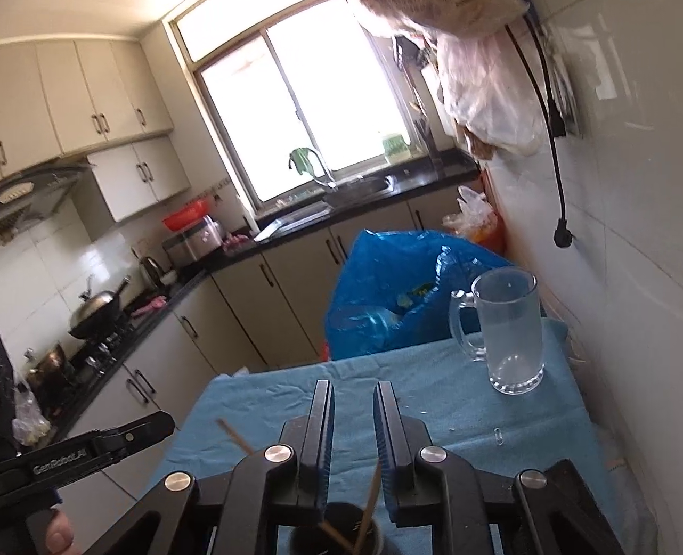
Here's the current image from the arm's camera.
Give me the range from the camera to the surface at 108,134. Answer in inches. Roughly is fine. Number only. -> 53
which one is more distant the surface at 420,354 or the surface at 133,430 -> surface at 420,354
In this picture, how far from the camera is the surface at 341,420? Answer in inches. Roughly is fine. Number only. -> 18
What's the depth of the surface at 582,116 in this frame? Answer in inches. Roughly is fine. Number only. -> 12
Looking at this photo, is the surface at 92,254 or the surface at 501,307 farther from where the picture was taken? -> surface at 92,254
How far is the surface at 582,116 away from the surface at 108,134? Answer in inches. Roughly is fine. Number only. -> 78
